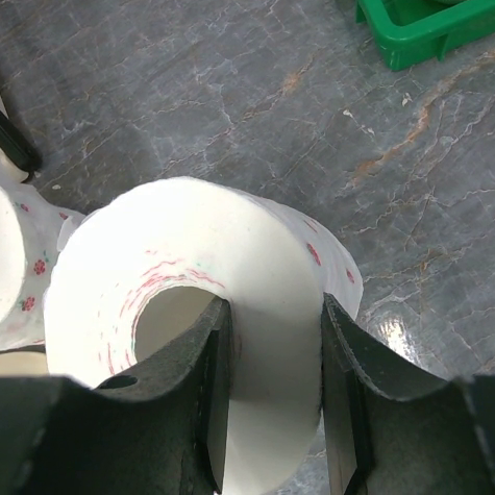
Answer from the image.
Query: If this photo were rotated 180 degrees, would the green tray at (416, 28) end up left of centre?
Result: Yes.
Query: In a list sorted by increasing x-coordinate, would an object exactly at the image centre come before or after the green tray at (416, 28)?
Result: Before.
